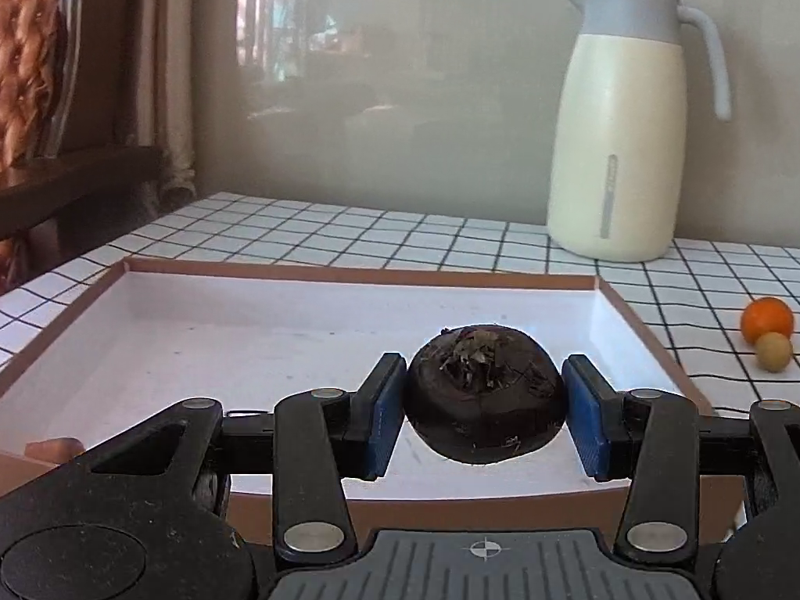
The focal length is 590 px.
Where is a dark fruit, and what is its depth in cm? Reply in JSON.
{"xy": [484, 395], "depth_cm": 12.4}
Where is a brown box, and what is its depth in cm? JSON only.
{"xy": [158, 335], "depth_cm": 33.9}
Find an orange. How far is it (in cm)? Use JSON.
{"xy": [766, 314], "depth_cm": 38.3}
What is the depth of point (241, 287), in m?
0.359
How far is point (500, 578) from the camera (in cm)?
5.4
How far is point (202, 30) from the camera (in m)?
0.694
